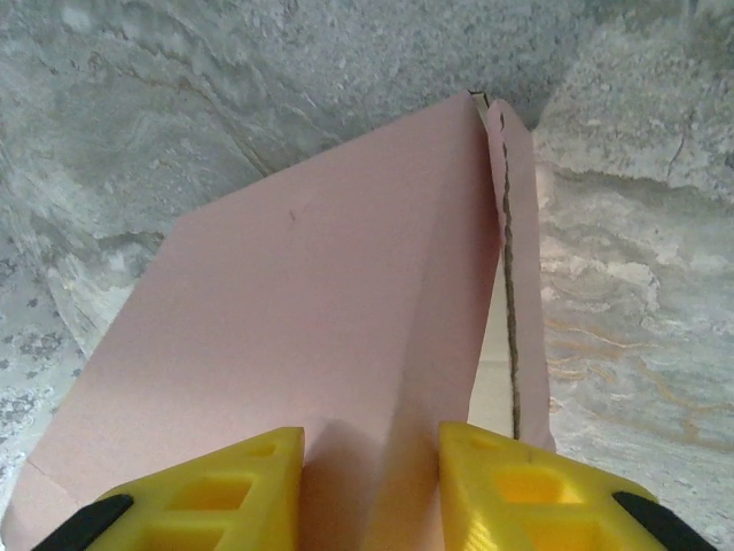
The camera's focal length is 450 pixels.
depth order the paper box at (x=287, y=299) vs the surface at (x=567, y=310) - farther: The surface at (x=567, y=310)
the surface at (x=251, y=480) depth: 70 millimeters
depth reading for the surface at (x=439, y=411): 97 millimeters
closer one (the surface at (x=98, y=230), the surface at (x=531, y=195)): The surface at (x=531, y=195)
distance the surface at (x=61, y=513) to the paper box at (x=287, y=299): 124 millimeters
the surface at (x=61, y=513) z distance from camera: 163 millimeters
the surface at (x=506, y=198) depth: 124 millimeters
